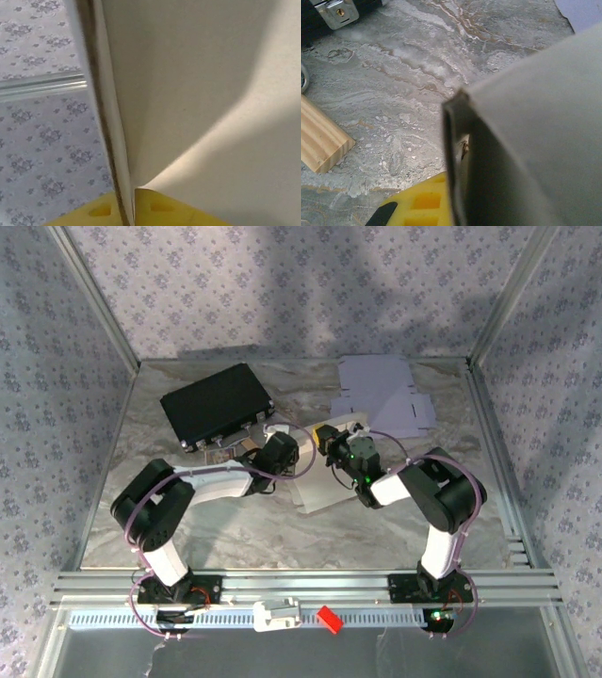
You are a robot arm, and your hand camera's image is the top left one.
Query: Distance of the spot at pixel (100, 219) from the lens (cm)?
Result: About 7.7 centimeters.
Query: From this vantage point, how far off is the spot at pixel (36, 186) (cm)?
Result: Estimated at 73.4 centimeters.
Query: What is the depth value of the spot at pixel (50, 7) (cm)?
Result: Roughly 58.5 centimeters.
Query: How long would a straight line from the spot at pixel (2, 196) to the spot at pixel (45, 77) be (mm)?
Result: Straight line: 277 millimeters.
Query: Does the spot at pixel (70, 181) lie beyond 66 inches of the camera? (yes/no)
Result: no
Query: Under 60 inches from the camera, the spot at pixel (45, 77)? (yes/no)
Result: yes
